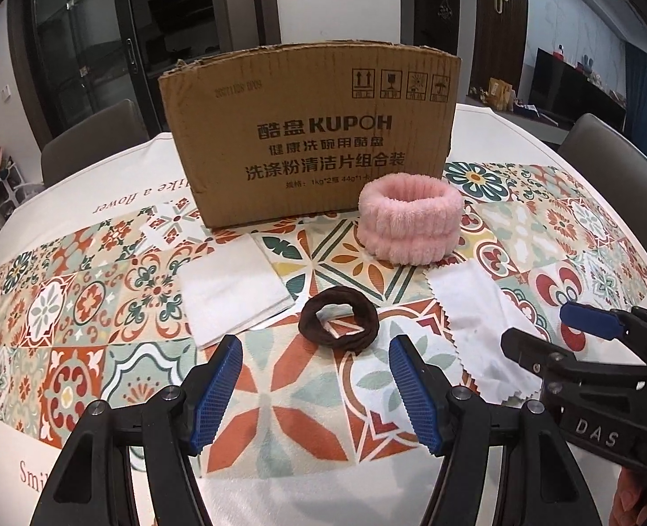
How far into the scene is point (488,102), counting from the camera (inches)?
67.7
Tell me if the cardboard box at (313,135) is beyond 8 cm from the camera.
yes
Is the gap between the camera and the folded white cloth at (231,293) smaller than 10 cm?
no
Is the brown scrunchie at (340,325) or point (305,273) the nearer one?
brown scrunchie at (340,325)
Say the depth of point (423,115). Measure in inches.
7.2
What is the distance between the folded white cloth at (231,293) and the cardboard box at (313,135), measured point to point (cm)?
13.1
